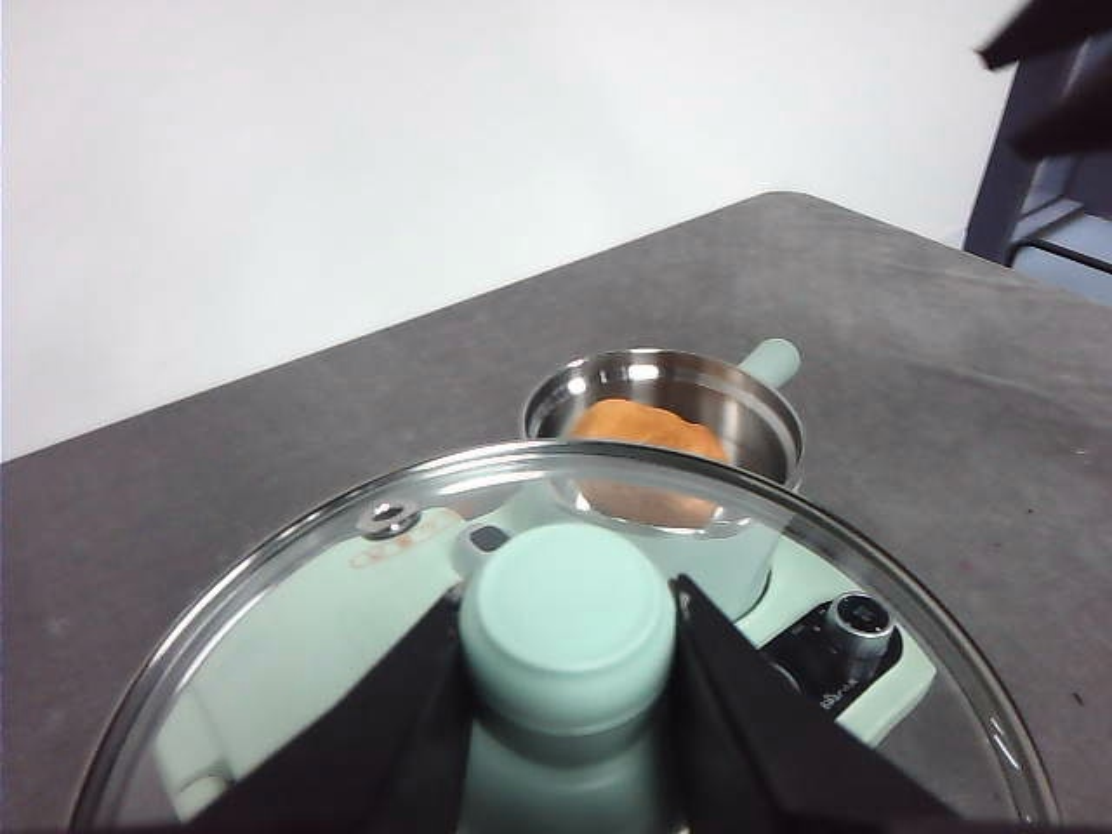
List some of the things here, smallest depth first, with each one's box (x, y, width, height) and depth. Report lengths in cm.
orange food item: [572, 400, 156, 128]; 45.3 cm
metal saucepan: [521, 339, 283, 151]; 47.4 cm

